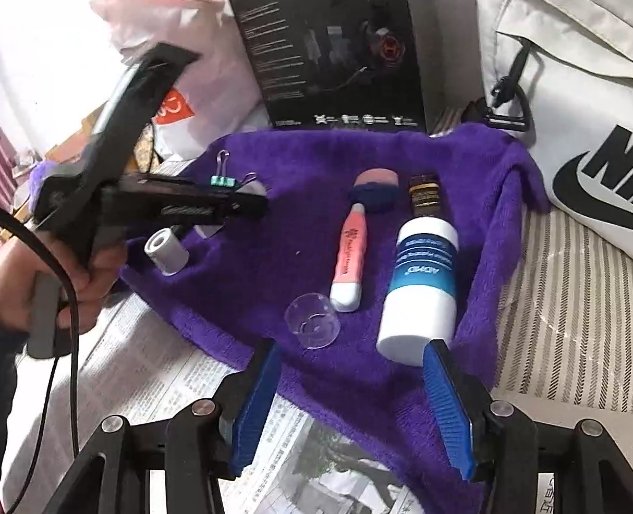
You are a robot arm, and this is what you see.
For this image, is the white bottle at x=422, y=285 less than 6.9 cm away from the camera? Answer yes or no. No.
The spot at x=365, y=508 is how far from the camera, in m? 0.113 m.
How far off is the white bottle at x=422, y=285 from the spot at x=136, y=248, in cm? 27.4 cm.
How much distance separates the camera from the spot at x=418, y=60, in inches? 9.8 in.
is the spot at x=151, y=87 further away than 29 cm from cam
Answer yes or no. No.
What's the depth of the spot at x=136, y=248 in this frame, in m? 0.288 m.
